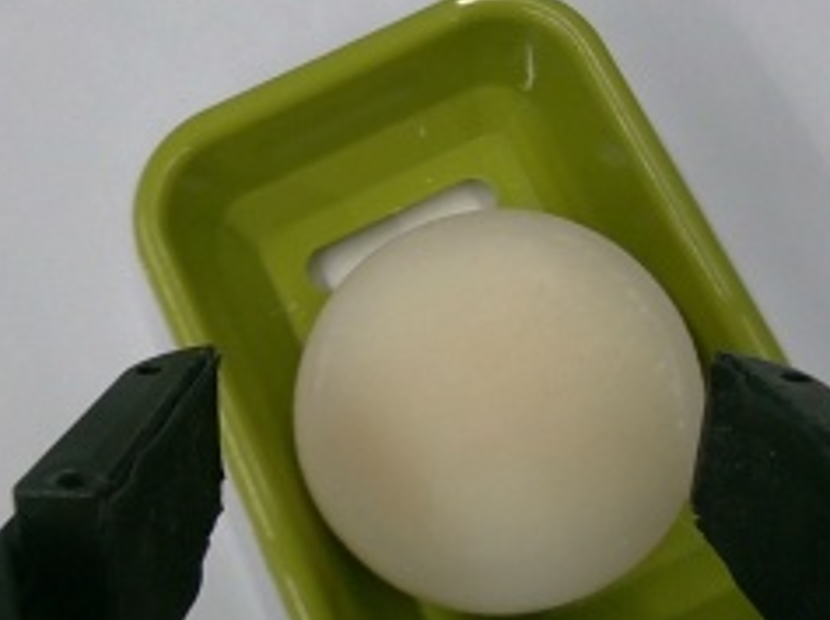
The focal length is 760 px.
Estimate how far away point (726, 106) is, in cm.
16.6
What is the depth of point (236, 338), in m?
0.141
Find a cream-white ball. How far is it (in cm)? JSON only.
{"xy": [502, 404], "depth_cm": 11.4}
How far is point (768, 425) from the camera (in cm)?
8.1
